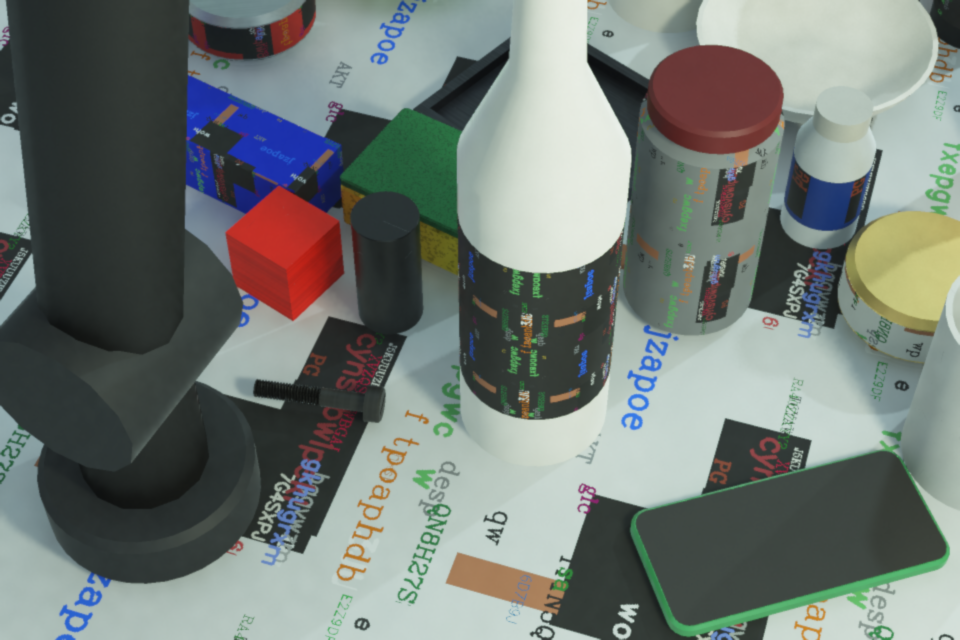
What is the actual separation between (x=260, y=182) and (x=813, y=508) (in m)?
0.348

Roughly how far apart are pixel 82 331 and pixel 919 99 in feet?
1.848

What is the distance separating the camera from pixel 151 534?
31.05 inches

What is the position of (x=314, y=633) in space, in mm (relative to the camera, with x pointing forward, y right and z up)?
(795, -78, -148)

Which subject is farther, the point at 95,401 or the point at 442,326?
the point at 442,326

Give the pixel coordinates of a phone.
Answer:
[787, 542]

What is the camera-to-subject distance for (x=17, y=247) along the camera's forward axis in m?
0.949

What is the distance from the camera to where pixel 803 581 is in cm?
80.3

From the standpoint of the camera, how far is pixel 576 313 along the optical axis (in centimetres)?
76.6

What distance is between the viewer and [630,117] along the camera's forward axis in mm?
1011

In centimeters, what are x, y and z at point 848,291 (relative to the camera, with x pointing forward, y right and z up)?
(89.8, 19.6, 1.5)

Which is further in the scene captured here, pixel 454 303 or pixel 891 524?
pixel 454 303

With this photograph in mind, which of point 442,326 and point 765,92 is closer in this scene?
point 765,92

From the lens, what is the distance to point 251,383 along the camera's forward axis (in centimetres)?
88.8

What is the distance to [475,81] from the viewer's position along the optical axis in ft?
3.376

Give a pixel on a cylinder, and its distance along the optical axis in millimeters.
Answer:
(387, 261), 863 millimeters

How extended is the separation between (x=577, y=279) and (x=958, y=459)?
0.708 feet

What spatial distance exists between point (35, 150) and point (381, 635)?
303 mm

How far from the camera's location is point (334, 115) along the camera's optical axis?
101.7 cm
